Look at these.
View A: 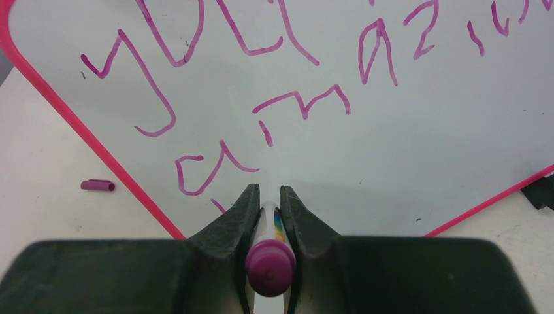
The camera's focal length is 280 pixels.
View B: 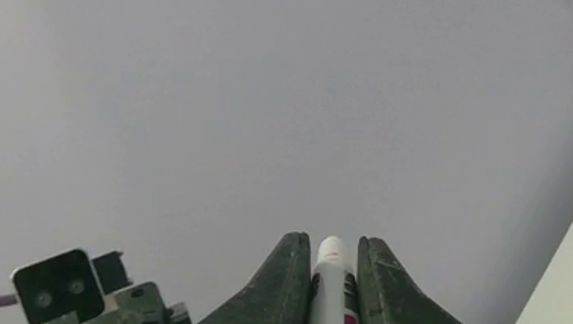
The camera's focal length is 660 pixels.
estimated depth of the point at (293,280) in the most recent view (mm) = 111
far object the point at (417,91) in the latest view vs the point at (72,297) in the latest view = point at (417,91) in the latest view
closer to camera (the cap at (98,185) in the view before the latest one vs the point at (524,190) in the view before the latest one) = point at (524,190) in the view before the latest one
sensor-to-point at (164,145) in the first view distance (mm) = 170
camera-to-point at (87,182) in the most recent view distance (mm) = 720
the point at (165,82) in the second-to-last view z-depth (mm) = 156
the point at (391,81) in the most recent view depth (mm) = 800
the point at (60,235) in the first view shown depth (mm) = 350
